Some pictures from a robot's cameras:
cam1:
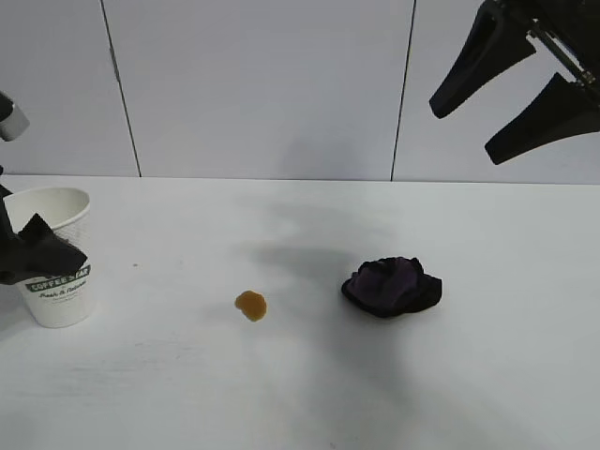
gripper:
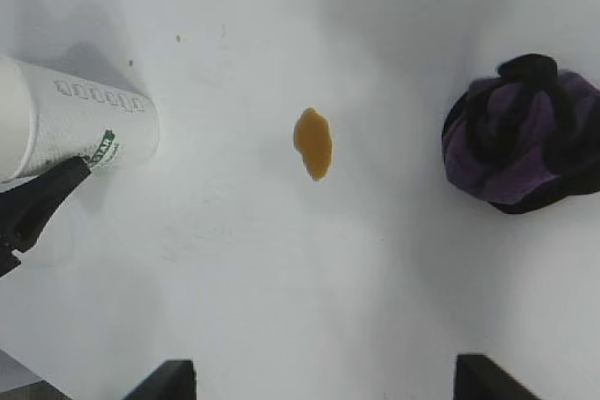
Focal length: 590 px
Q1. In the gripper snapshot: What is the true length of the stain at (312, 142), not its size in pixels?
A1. Roughly 4.5 cm

